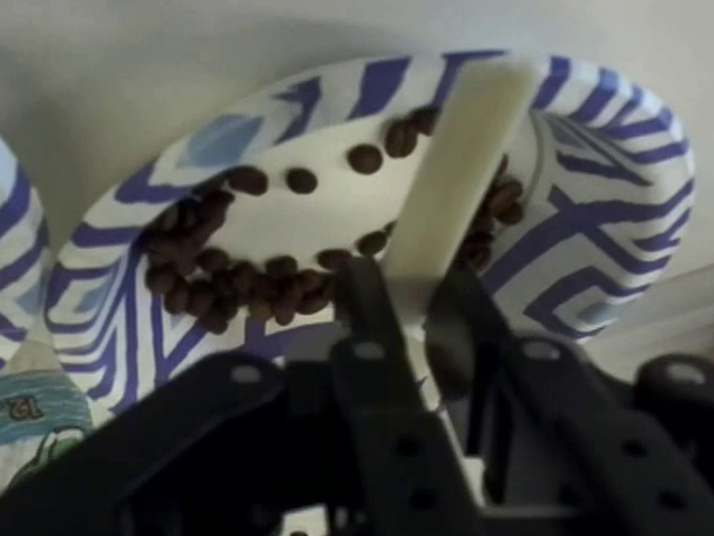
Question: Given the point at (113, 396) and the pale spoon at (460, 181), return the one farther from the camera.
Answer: the point at (113, 396)

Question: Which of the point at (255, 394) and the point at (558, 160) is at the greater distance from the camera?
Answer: the point at (558, 160)

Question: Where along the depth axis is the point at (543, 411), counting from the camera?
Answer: 114 mm

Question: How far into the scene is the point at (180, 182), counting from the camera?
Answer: 152 mm

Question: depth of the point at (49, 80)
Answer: 171 mm

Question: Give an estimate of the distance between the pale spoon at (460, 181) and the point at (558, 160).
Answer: 74 mm

